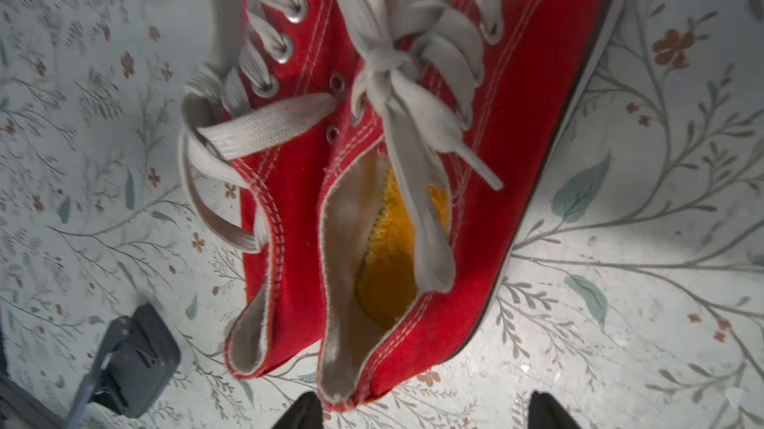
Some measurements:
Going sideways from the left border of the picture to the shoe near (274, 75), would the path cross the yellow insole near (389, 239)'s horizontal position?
no
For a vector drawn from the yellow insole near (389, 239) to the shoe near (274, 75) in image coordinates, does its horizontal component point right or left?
left
